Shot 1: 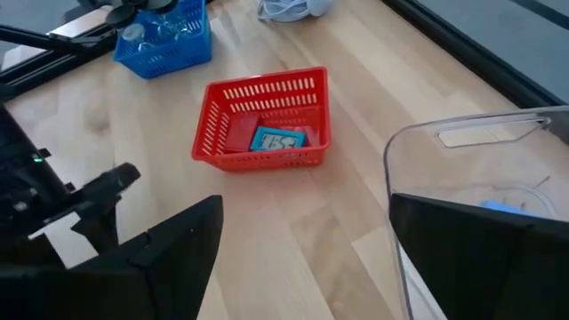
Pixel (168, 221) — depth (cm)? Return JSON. {"result_cm": 8.2}
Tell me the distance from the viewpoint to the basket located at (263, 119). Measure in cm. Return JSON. {"result_cm": 39.0}
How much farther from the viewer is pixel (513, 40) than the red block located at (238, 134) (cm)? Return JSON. {"result_cm": 103.9}
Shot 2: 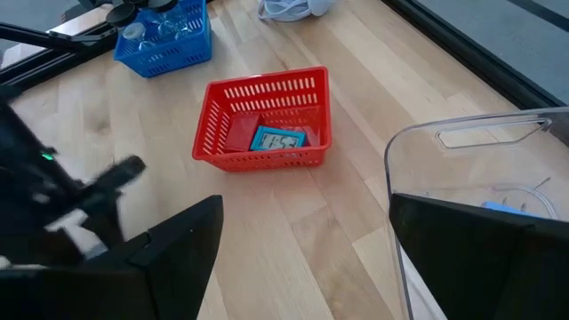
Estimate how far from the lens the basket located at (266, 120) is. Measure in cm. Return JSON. {"result_cm": 38.8}
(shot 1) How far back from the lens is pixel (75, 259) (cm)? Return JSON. {"result_cm": 35.2}
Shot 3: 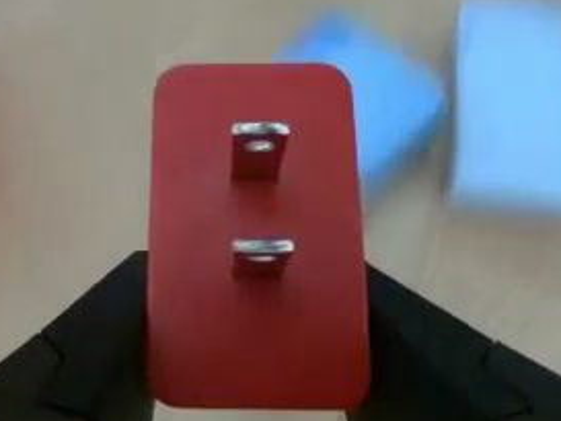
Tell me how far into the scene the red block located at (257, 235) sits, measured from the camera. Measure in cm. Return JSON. {"result_cm": 8.4}
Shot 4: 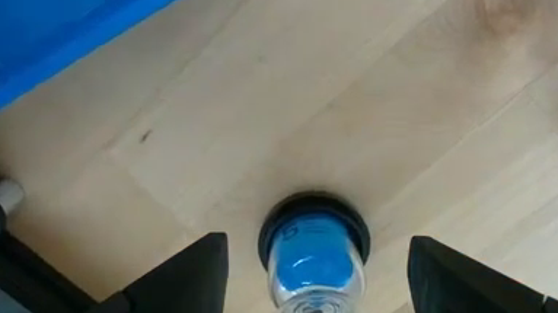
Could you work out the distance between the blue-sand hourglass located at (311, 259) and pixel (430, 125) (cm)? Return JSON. {"result_cm": 7.2}
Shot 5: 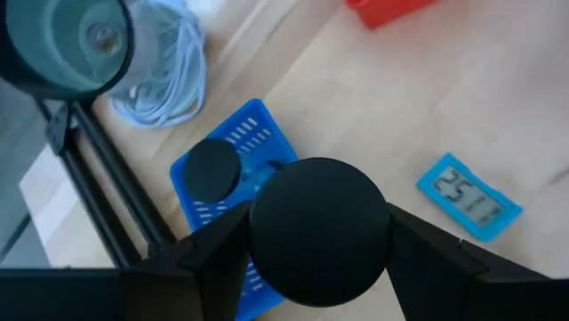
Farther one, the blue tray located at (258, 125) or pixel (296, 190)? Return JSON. {"result": "blue tray located at (258, 125)"}
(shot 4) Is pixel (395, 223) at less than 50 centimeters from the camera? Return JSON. {"result": true}
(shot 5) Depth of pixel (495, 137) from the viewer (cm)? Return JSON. {"result_cm": 22.3}
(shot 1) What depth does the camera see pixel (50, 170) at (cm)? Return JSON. {"result_cm": 27.3}
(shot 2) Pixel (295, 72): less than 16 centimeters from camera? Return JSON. {"result": false}
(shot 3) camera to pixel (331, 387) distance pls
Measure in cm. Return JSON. {"result_cm": 8.2}
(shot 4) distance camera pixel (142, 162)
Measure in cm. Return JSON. {"result_cm": 18.9}
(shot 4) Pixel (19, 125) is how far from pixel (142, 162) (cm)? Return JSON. {"result_cm": 4.9}
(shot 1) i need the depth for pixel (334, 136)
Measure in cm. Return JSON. {"result_cm": 35.7}
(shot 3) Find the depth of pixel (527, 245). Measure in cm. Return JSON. {"result_cm": 19.9}
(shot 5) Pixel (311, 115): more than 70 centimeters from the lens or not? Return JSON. {"result": false}
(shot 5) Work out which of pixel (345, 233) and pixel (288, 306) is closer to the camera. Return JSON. {"result": "pixel (345, 233)"}
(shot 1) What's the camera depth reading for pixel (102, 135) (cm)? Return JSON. {"result_cm": 45.0}
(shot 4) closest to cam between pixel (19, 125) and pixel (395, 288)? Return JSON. {"result": "pixel (19, 125)"}
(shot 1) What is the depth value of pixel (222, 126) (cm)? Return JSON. {"result_cm": 37.7}
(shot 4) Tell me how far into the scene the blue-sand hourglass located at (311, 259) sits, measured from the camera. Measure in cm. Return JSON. {"result_cm": 15.9}
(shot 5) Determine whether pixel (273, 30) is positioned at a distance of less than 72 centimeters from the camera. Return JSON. {"result": true}
